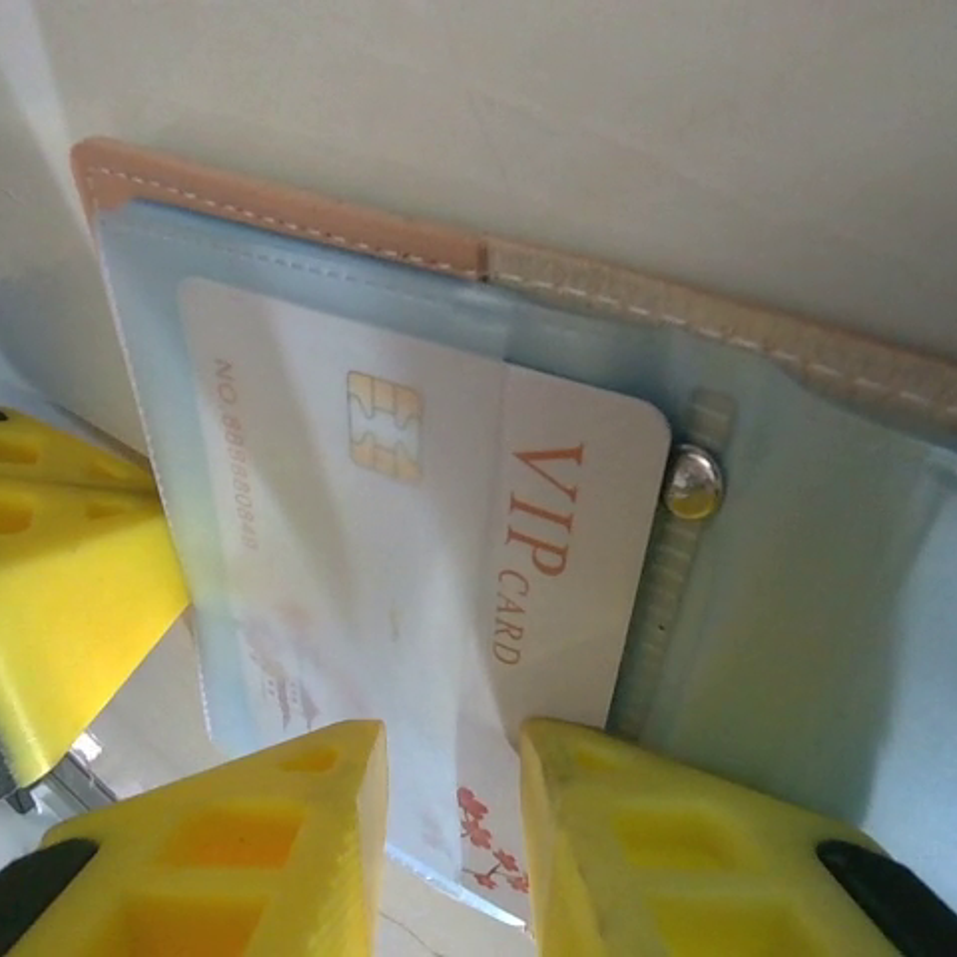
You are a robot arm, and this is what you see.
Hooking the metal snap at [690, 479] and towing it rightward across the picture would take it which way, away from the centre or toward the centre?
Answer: Away from the centre
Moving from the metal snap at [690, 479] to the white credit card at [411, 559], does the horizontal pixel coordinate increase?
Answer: No
